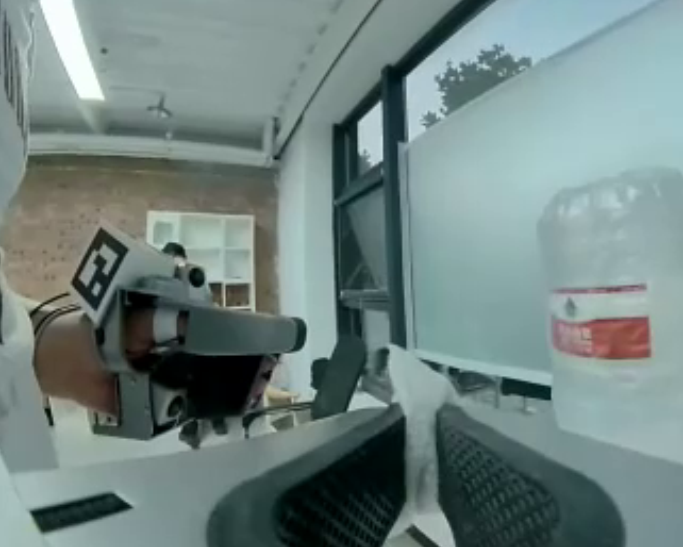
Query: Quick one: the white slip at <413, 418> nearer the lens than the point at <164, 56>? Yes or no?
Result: Yes.
